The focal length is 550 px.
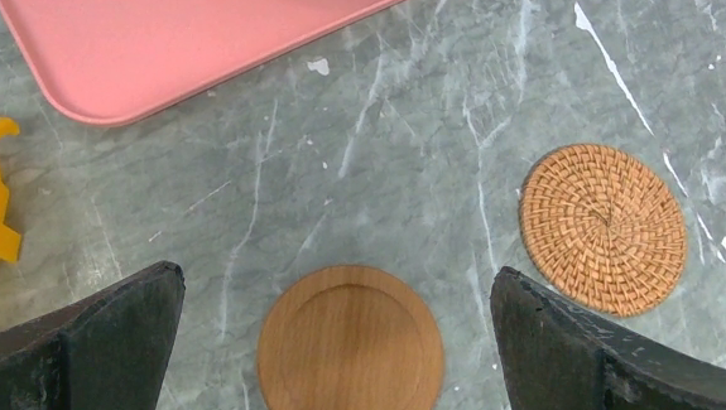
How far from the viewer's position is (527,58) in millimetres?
340

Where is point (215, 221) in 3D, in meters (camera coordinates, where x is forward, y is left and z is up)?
(0.278, 0.076, -0.008)

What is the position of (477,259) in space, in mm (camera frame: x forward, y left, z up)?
(293, -61, -29)

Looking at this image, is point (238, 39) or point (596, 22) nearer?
point (238, 39)

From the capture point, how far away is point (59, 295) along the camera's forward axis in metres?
0.256

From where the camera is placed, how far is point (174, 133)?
0.291 meters

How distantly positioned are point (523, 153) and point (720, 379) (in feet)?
0.829

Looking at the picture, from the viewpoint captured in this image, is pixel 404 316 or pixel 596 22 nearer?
pixel 404 316

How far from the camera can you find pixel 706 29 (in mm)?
371

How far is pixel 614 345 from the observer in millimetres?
89

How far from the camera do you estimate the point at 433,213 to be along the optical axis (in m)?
0.298

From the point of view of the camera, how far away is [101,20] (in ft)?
0.990

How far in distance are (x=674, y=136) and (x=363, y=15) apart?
8.11 inches

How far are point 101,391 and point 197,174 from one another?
0.634 ft

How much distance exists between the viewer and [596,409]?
8.3cm

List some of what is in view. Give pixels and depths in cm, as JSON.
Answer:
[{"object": "pink tray", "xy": [138, 15], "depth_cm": 30.7}]

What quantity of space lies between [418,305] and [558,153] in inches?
4.95

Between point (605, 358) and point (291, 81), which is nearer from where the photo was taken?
point (605, 358)
